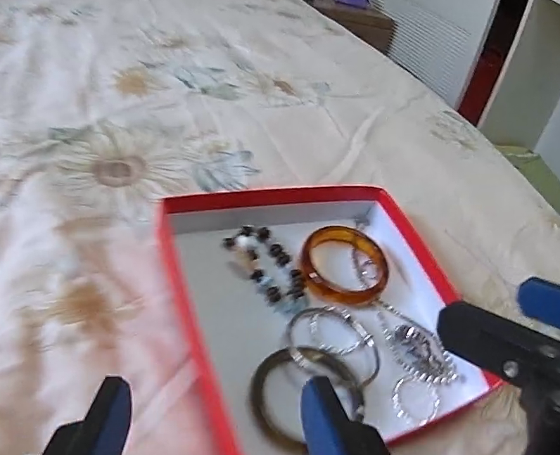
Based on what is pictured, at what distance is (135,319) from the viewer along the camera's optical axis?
0.276m

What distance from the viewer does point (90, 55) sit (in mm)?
571

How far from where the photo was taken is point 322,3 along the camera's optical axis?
1.643m

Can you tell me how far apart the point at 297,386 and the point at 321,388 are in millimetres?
165

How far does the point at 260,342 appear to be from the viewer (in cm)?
28.2

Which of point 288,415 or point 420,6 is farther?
point 420,6

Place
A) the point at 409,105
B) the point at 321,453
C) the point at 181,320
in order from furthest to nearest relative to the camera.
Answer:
the point at 409,105, the point at 181,320, the point at 321,453

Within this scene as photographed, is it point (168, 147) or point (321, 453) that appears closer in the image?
point (321, 453)

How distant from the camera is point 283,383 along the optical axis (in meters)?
0.264

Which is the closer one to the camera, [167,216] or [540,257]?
[167,216]

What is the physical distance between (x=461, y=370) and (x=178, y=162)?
30.9 centimetres

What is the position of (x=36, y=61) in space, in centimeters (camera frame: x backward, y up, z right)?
(-53.7, 25.9, -34.9)

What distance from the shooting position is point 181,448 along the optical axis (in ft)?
0.719

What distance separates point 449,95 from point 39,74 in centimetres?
147.6

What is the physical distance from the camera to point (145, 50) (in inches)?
24.39

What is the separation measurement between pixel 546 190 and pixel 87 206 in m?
1.710

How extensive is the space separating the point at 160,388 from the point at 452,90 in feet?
5.347

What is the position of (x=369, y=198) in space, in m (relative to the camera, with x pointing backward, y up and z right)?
(-0.395, 0.027, 0.083)

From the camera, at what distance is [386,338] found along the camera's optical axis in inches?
12.43

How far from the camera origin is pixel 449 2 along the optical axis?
4.727ft

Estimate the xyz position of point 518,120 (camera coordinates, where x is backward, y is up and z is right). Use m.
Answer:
(-1.584, 0.465, 1.009)

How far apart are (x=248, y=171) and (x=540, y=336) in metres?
0.328

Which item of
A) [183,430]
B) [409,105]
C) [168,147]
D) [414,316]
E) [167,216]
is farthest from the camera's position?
[409,105]
